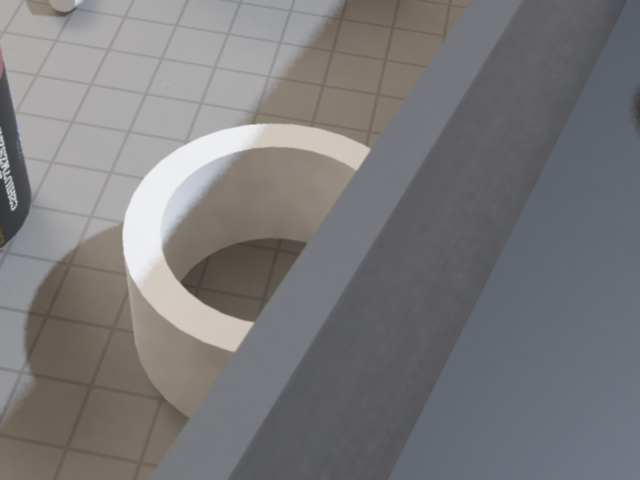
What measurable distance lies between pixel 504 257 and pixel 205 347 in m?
0.136

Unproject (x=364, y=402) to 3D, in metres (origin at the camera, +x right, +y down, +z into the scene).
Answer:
(0.010, 0.035, 0.229)

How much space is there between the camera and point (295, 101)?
0.449m

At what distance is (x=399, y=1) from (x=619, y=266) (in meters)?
0.178

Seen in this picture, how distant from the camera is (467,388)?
0.355 m

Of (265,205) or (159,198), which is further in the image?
(265,205)

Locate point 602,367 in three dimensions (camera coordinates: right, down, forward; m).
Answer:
(0.098, 0.044, 0.364)

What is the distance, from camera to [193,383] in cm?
32.7

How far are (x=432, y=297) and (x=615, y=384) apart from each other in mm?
124

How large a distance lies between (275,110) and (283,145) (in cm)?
8.6

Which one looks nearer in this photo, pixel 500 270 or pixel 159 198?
pixel 159 198

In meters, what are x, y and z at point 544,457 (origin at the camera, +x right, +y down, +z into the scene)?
(0.073, 0.070, 0.340)

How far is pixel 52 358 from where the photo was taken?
0.357 m

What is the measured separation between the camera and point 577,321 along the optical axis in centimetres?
37.7

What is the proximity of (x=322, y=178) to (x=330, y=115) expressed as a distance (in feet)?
0.268

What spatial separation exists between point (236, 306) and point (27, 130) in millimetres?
124

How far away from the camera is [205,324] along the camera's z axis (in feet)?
1.020

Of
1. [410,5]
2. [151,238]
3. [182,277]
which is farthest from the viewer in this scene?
[410,5]

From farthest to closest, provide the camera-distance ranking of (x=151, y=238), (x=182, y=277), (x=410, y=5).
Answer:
(x=410, y=5) > (x=182, y=277) > (x=151, y=238)

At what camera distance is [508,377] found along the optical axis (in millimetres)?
359

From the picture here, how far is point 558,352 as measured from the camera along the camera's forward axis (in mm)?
368

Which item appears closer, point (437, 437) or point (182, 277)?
point (437, 437)

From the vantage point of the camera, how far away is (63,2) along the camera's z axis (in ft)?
1.544
